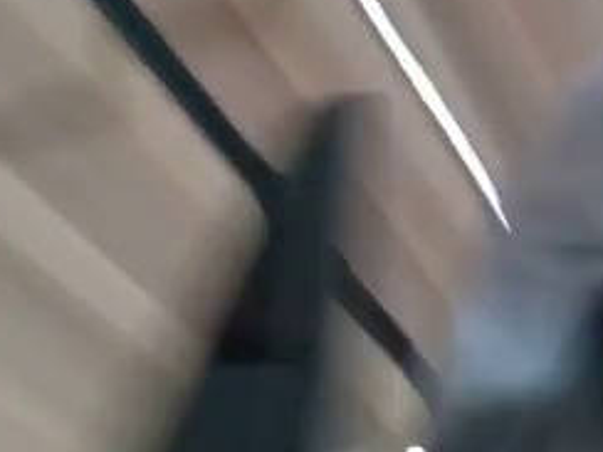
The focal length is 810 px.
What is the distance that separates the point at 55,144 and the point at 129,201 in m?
0.084

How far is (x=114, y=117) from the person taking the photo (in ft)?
2.290

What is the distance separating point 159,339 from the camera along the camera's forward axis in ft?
2.900

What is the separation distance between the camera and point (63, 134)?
0.706 m

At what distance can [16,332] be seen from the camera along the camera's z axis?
2.796 ft

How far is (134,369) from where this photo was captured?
0.892m

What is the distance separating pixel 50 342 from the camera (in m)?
0.862

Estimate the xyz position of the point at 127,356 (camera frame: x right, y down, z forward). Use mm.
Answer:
(-178, 134, 880)

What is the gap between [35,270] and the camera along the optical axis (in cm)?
79.2

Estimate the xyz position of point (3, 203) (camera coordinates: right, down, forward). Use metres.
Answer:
(-0.259, -0.022, 0.743)

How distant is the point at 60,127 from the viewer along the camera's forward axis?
70.0 cm

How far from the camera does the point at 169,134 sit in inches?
28.22

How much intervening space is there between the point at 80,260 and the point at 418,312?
0.374 meters

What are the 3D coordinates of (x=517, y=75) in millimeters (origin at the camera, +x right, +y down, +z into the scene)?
(197, -137, 705)
